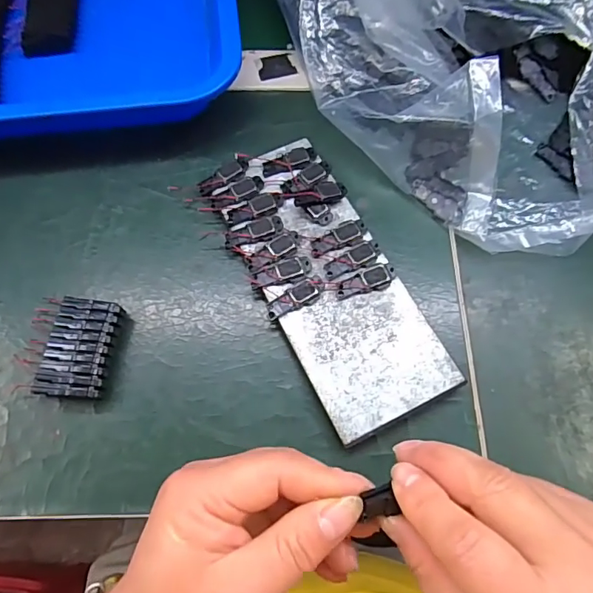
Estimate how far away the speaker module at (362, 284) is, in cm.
29.6
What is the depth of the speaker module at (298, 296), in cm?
29.2
